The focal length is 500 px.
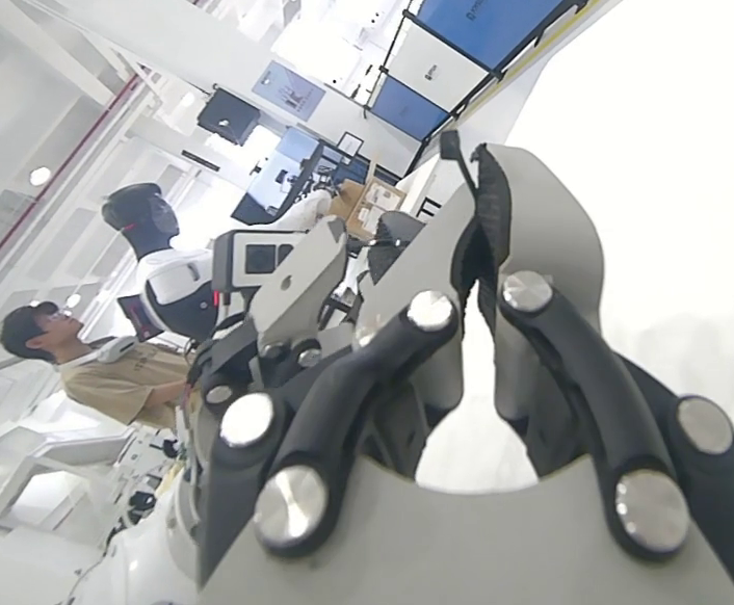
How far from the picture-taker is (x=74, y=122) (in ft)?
20.429

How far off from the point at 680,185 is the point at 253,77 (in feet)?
19.089

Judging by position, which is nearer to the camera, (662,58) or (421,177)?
(662,58)

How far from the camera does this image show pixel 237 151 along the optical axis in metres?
6.024

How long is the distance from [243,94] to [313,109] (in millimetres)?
763

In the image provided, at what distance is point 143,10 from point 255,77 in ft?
3.882

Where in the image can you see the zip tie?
(451, 152)

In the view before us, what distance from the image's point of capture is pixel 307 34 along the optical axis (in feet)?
18.655

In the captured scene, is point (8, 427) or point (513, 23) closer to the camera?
point (513, 23)

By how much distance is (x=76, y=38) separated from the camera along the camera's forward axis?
540.4 cm

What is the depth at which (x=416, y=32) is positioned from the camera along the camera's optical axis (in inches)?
148.36

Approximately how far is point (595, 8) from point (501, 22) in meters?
0.981

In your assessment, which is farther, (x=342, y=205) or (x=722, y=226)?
(x=342, y=205)

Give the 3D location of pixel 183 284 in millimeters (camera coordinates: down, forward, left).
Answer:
(-82, 1643, 530)

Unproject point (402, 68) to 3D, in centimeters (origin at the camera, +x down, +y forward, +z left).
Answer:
(-239.2, 446.9, -36.8)

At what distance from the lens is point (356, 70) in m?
5.731

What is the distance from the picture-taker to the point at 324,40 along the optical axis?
5.686 m

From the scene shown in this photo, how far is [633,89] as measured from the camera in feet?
1.139
